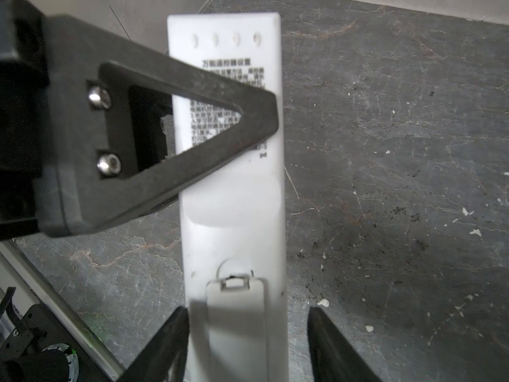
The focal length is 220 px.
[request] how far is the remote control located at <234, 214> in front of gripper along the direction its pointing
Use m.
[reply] Approximately 0.019m.
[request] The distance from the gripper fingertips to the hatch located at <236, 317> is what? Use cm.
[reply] The hatch located at <236, 317> is 0.5cm away.
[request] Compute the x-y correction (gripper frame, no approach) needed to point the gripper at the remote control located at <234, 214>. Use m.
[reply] Shift 0.005m to the left and 0.037m up.
